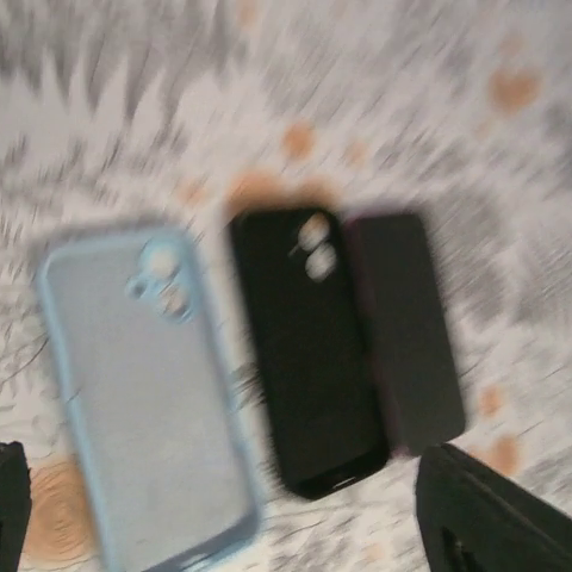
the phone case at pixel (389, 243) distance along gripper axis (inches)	9
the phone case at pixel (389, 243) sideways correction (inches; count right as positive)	4
